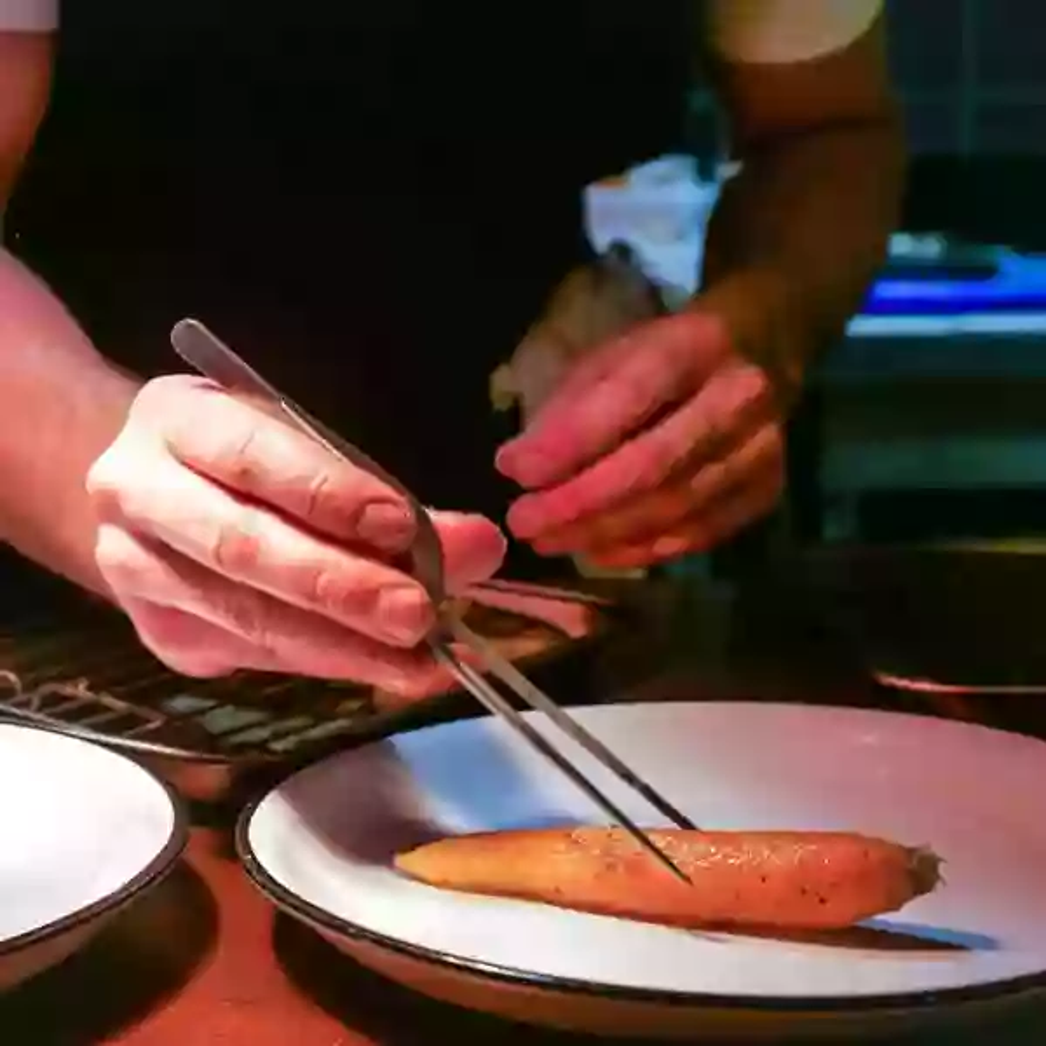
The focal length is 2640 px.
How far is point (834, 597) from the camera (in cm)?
104.6
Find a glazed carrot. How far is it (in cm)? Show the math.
Pixel: (710, 865)
Opposite edges: (396, 865), (935, 886)
Size in pixels = sqrt((935 - 396)^2 + (886 - 865)^2) = 539 px
Real size: about 14.5 cm
Depth = focal length * real size / size in pixels = 2640 * 14.5 / 539 = 71.0 cm
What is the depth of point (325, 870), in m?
0.721
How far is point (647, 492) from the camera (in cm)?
93.1
